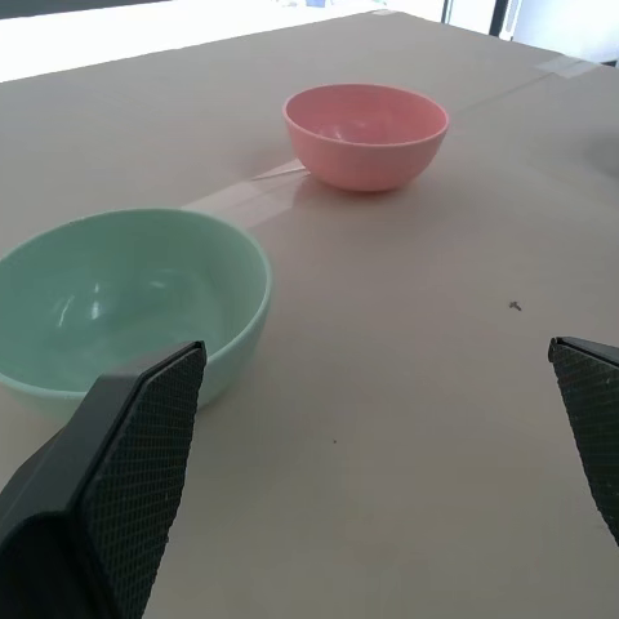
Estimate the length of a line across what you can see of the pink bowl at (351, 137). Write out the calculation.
True size ≈ 11.3 cm
Opposite edges: (290, 137), (442, 137)
Size in pixels = 442 - 290 = 152 px
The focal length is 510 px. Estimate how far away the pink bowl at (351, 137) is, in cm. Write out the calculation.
Depth = focal length × true size / size in pixels = 510 × 11.3 / 152 = 37.9 cm
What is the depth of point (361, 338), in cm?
28.6
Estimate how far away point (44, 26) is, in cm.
76.2
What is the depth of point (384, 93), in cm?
45.7
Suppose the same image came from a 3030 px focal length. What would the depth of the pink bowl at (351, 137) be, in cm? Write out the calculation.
Depth = focal length × true size / size in pixels = 3030 × 11.3 / 152 = 225.3 cm
